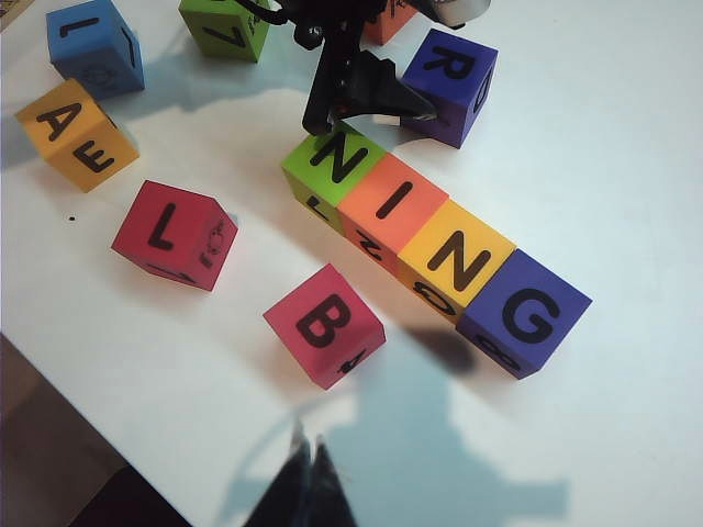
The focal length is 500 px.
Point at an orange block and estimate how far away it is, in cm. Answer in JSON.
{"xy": [385, 211], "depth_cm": 30.7}
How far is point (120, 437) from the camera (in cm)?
32.4
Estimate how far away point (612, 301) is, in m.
0.33
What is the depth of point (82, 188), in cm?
38.3
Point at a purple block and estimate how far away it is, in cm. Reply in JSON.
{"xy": [525, 310], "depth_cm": 28.0}
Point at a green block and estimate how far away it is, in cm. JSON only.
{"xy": [223, 27], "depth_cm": 38.7}
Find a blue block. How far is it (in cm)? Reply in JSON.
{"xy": [93, 48], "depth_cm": 37.2}
